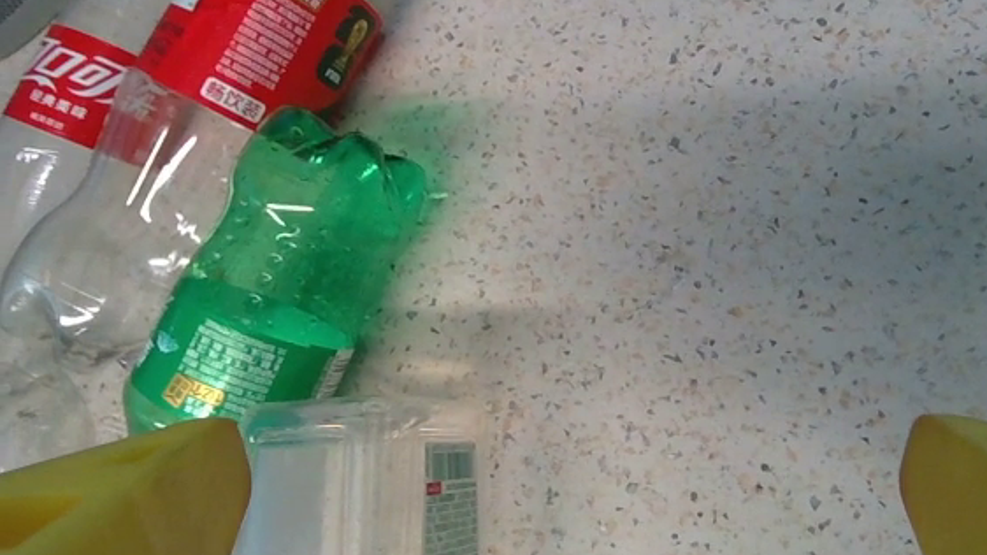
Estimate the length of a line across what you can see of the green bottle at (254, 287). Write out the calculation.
Physical size ≈ 5.8 cm
Opposite edges: (194, 257), (357, 339)
Apparent size = √((357 − 194)² + (339 − 257)²) = 182 px
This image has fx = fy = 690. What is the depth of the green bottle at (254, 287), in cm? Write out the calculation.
Distance = focal length × physical size / apparent size = 690 × 5.8 / 182 = 22.0 cm
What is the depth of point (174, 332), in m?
0.21
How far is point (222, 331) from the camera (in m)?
0.20
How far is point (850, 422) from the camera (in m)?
0.18
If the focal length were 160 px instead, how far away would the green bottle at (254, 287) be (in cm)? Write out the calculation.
Distance = focal length × physical size / apparent size = 160 × 5.8 / 182 = 5.1 cm
